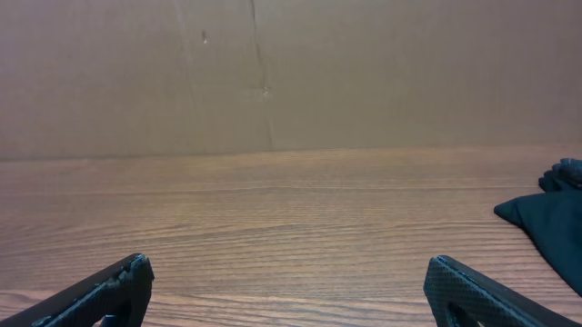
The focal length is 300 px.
what sideways move puts the gripper in line with the dark garment at (546, 213)? [mm] No need to be exact. Leave out the unit. Count right as positive. -> 311
Tell me whether the jaws would still fall short of the dark garment at (546, 213) once pushed 500 mm along their axis. (yes/no) -> no
